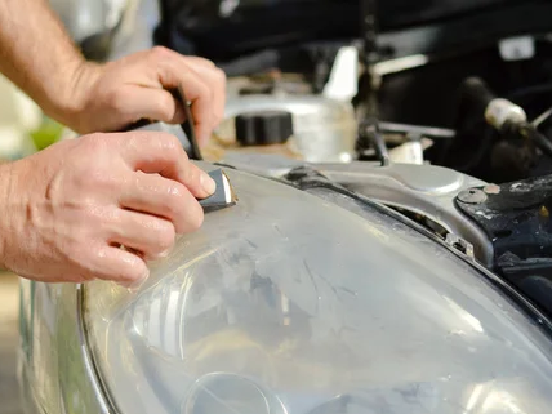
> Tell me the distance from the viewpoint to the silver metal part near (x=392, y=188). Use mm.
approx. 997 mm
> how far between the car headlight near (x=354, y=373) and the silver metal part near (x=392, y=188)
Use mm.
approx. 206 mm
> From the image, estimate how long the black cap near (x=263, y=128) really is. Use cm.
approx. 6.7 cm
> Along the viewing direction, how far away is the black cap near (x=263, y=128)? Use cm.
approx. 131.0 cm
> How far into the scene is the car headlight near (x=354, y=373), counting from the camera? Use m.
approx. 0.859 m
